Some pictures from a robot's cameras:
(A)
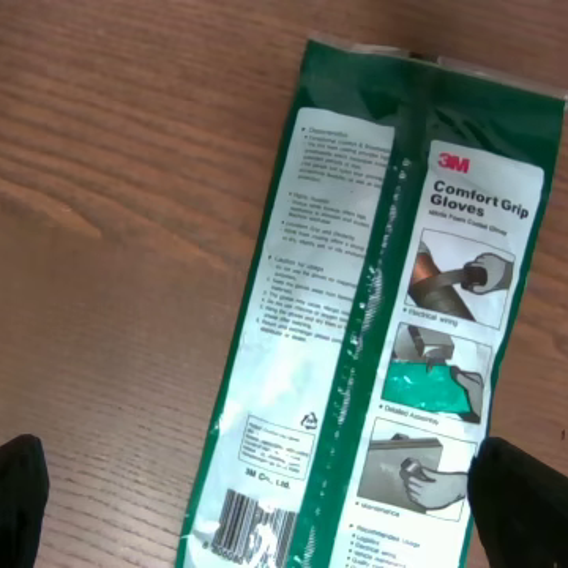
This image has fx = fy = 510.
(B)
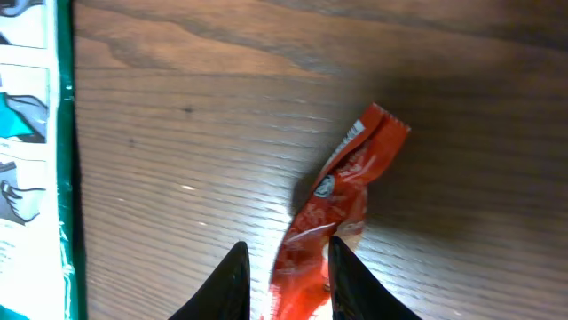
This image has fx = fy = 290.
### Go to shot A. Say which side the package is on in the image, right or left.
right

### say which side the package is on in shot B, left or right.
left

